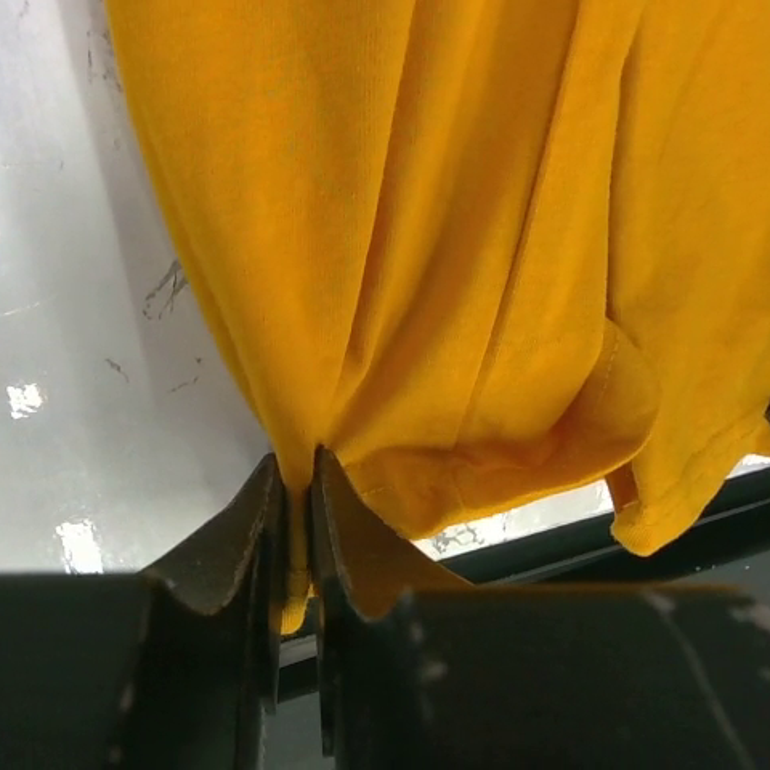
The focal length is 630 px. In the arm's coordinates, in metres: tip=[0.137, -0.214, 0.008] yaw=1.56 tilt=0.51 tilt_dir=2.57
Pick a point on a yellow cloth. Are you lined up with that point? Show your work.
Yellow cloth: at (491, 236)
Spot straight below the gripper: (295, 465)
Error right in the picture ≈ 0.038 m
Error up in the picture ≈ 0.053 m
Picture right, in the arm's axes = (cos(yaw), sin(yaw)) = (cos(1.56), sin(1.56)) = (0.011, 1.000)
Picture up, in the arm's axes = (-sin(yaw), cos(yaw)) = (-1.000, 0.011)
Move = error right × picture right + error up × picture up = 0.038 × (0.011, 1.000) + 0.053 × (-1.000, 0.011) = (-0.053, 0.039) m
Goal = tip + move = (0.137, -0.214) + (-0.053, 0.039) = (0.084, -0.175) m
Length of the move = √((-0.053)² + 0.039²) = 0.066 m
Lined up (within 0.02 m)? 0.066 ≥ 0.02, so no
